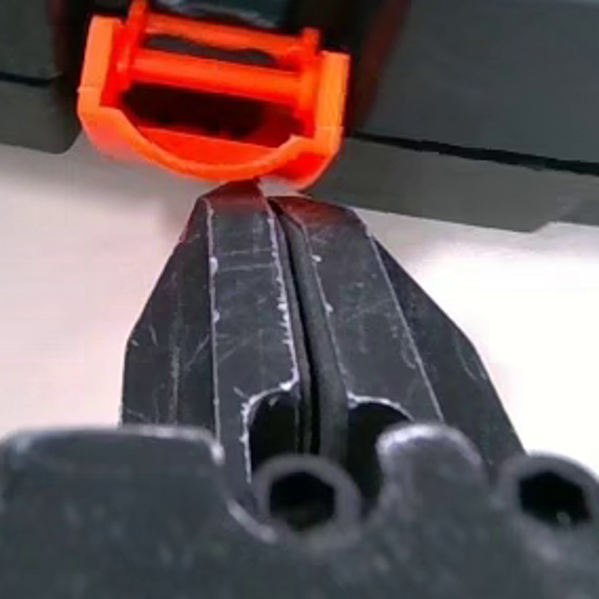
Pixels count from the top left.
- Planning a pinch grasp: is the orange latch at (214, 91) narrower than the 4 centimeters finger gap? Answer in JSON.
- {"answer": true}
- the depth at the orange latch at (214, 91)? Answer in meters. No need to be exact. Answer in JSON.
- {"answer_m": 0.08}
